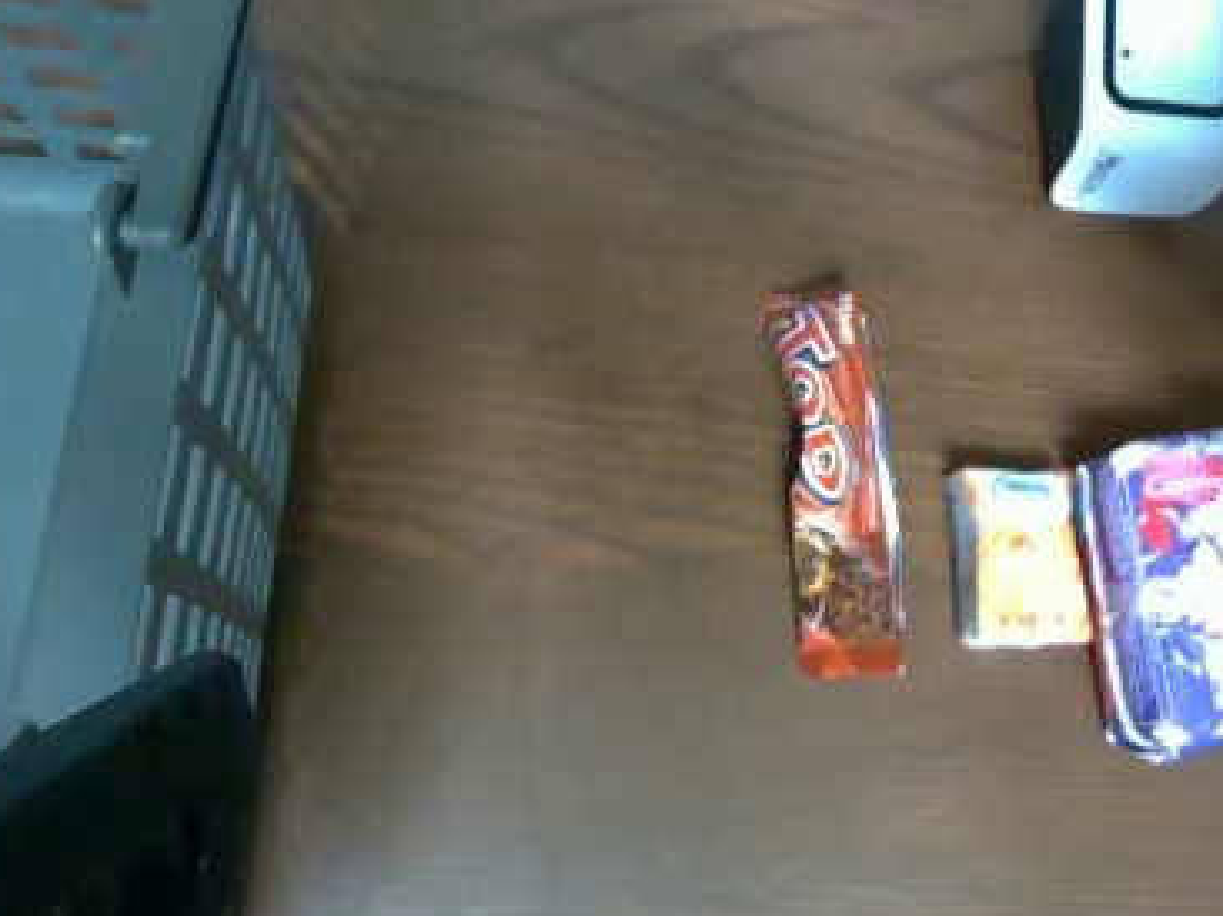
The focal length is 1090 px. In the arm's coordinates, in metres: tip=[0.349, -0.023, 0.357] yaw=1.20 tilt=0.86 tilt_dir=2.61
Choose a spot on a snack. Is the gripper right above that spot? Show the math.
Snack: at (847, 563)
Spot straight below the gripper: (578, 764)
Error right in the image: about 0.105 m
Error up in the image: about 0.081 m
Image right, in the arm's axes = (cos(yaw), sin(yaw)) = (cos(1.20), sin(1.20)) = (0.362, 0.932)
Image up, in the arm's axes = (-sin(yaw), cos(yaw)) = (-0.932, 0.362)
Move = error right * image right + error up * image up = 0.105 * (0.362, 0.932) + 0.081 * (-0.932, 0.362) = (-0.037, 0.127) m
Goal = tip + move = (0.349, -0.023) + (-0.037, 0.127) = (0.312, 0.104) m
Length of the move = sqrt((-0.037)^2 + 0.127^2) = 0.132 m
Lined up (within 0.02 m)? 0.132 >= 0.02, so no
